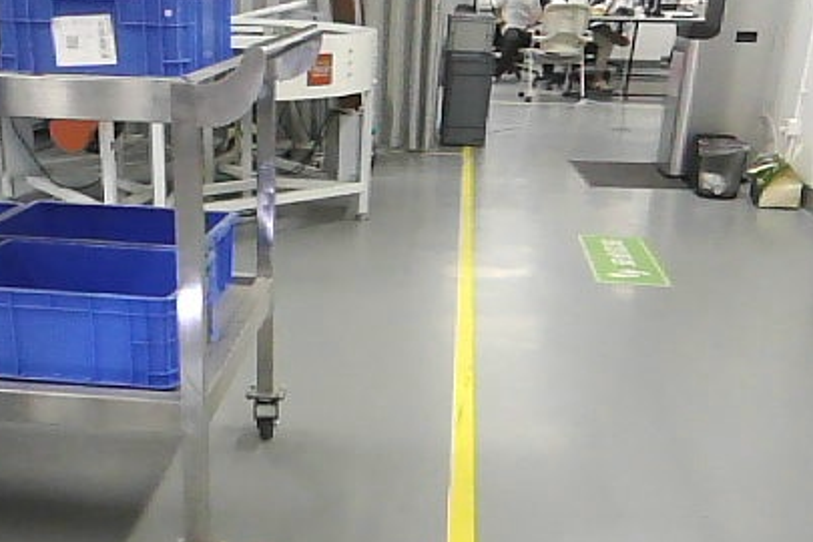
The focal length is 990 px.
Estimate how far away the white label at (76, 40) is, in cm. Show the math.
Real size ~ 9.7 cm
Edges: (55, 40), (115, 40)
Size in the image = 115 - 55 = 60 px
Distance from the camera = focal length * real size / size in the image = 990 * 9.7 / 60 = 160.1 cm
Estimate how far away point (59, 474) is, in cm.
221.1
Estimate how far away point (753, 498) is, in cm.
220.3
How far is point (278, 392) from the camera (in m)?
2.428
